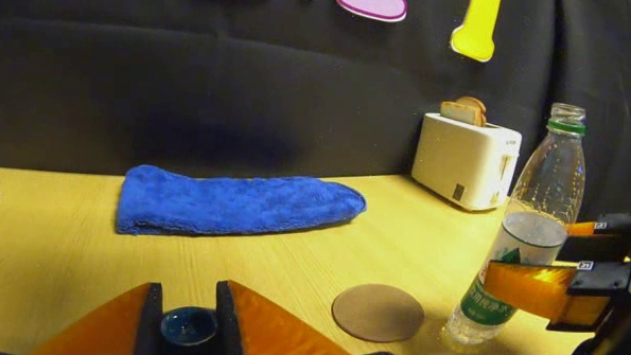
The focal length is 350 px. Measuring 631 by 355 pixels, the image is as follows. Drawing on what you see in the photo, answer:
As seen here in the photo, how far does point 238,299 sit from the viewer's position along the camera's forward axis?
0.443 ft

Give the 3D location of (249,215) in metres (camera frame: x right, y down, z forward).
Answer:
(-0.084, 0.057, 0.443)

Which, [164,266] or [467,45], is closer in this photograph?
[164,266]

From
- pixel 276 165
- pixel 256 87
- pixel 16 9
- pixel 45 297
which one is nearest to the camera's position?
pixel 45 297

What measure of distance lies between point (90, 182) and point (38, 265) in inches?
9.62

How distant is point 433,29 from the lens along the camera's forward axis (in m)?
0.56

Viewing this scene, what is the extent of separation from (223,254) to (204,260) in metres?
0.02

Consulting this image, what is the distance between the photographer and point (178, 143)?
1.591 ft

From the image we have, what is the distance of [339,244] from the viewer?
0.44 metres

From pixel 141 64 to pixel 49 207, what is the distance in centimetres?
25.8

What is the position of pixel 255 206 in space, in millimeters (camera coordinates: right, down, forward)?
(-82, 45, 472)

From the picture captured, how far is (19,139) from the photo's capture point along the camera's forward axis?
36.9 centimetres

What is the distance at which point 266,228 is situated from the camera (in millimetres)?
428

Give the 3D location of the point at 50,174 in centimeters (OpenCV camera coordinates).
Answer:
(-41.9, 0.7, 43.4)

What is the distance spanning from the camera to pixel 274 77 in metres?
0.48

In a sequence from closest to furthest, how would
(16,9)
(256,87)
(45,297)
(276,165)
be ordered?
(45,297) < (16,9) < (256,87) < (276,165)

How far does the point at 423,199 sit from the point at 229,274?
432 mm

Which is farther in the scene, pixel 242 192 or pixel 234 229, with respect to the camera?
pixel 242 192

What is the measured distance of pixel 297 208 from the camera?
1.553 ft

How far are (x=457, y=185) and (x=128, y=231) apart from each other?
0.55 metres

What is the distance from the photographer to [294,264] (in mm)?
375

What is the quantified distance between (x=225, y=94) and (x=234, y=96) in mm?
15
